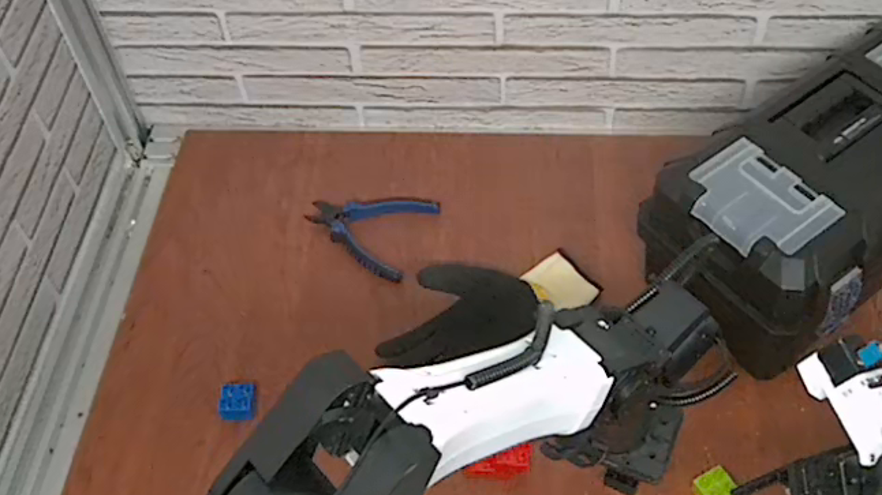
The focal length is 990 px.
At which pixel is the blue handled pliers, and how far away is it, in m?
(339, 220), 1.125 m
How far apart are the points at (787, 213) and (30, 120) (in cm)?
78.4
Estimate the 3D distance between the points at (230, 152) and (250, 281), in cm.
21.1
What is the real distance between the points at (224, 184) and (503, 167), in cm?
33.3
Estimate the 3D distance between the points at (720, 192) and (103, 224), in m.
0.749
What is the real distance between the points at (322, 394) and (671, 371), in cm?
31.6
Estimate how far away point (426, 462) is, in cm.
51.3
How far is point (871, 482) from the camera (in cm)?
70.2
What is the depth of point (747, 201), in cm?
93.4
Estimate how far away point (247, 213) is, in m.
1.154
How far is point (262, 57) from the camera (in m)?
1.185
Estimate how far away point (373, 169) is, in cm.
120.5
